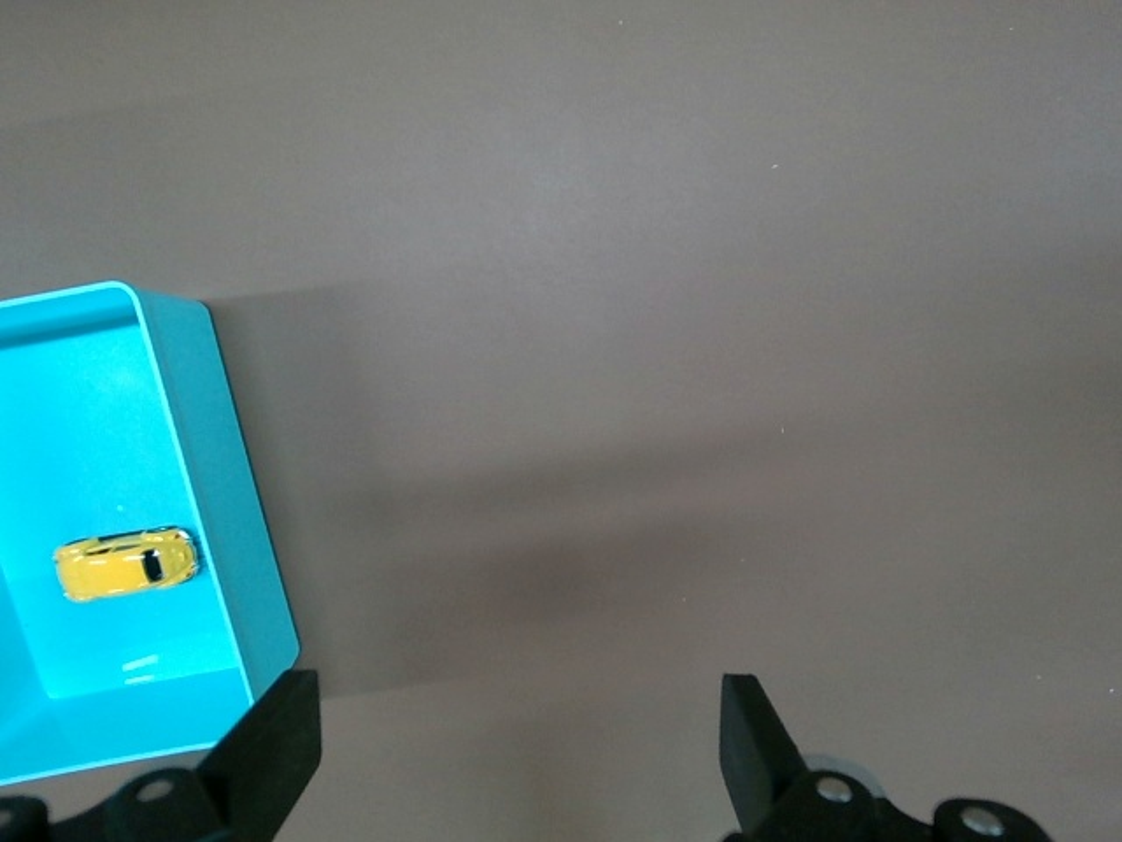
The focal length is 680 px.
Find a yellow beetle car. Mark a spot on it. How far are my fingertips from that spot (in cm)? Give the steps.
Where the fingertips would meet: at (523, 685), depth ~ 16.4 cm
Yellow beetle car: at (123, 563), depth ~ 50.9 cm
Ahead = object depth - fingertip depth = 50.9 - 16.4 = 34.5 cm
Right of the fingertips ~ -32.4 cm
Down from the fingertips ~ 4.0 cm
Distance = sqrt(ahead**2 + right**2 + down**2) = sqrt(34.5**2 + (-32.4)**2 + 4.0**2) = 47.5 cm
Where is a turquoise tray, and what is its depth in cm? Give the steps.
Location: (223, 511)
Edge pixels: (149, 293), (149, 756)
Apparent size = 756 - 293 = 463 px
True size ~ 32.1 cm
Distance = focal length * true size / apparent size = 680 * 32.1 / 463 = 47.1 cm
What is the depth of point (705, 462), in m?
0.542
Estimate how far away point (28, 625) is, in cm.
55.7
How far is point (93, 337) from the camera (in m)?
0.513
